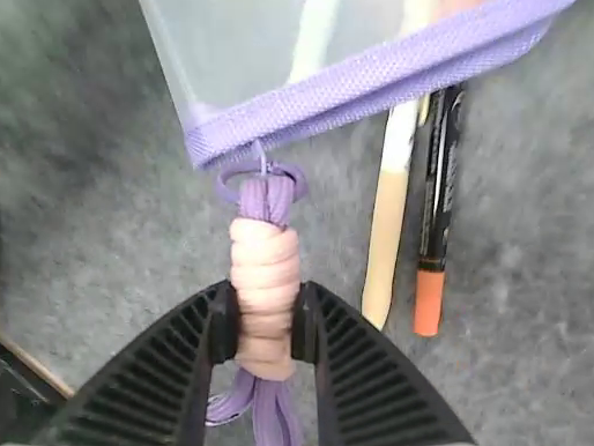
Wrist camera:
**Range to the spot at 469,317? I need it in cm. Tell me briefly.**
Approximately 21.0 cm.

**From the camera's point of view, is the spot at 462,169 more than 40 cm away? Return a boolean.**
false

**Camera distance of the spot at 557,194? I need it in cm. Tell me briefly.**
20.1 cm or so.

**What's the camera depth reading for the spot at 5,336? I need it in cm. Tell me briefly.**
I'd estimate 21.6 cm.

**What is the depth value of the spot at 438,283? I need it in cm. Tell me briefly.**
It's 20.0 cm away.

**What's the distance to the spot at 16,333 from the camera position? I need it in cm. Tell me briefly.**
I'd estimate 21.5 cm.

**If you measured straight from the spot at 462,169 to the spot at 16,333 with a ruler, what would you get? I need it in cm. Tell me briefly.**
Best guess: 19.1 cm.

